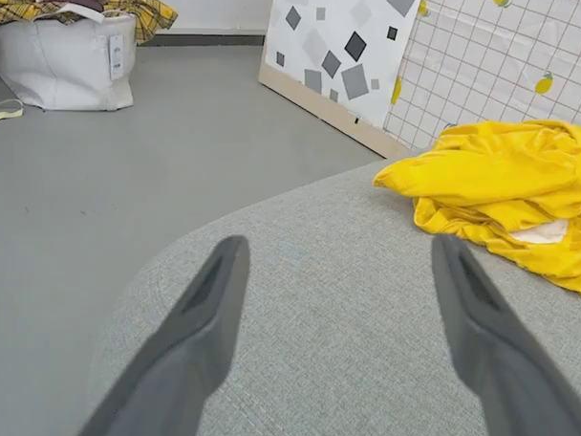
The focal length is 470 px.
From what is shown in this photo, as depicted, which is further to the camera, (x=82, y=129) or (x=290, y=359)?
(x=82, y=129)

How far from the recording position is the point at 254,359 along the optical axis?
0.267 m

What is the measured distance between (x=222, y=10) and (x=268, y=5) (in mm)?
221

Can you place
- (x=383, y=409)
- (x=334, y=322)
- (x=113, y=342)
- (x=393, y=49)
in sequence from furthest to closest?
(x=393, y=49), (x=113, y=342), (x=334, y=322), (x=383, y=409)

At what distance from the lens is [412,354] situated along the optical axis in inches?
10.78

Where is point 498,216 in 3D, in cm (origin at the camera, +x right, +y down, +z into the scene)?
(16.2, -0.2, 35.2)

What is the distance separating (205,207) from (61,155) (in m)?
0.360

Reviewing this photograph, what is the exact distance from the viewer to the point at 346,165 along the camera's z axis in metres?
1.263

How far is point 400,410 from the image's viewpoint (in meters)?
0.246

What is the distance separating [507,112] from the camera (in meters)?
1.038

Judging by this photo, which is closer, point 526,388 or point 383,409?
point 526,388

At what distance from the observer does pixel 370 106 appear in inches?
52.16

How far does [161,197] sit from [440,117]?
70.8 cm

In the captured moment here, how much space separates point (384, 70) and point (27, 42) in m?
0.871

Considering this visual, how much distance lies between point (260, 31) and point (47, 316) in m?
1.597

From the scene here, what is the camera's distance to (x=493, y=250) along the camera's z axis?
0.357 meters

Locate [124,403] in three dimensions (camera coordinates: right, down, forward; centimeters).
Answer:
(-2.4, 2.7, 6.9)

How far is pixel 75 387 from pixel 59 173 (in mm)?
545

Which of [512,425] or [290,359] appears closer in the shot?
[512,425]

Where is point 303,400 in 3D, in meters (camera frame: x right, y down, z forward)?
(0.007, 0.097, 0.249)

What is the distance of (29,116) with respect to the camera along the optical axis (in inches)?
47.13

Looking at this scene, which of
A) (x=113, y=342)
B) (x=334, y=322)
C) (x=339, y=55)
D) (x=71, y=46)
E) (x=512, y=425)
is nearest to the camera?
(x=512, y=425)

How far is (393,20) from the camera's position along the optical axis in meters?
1.192
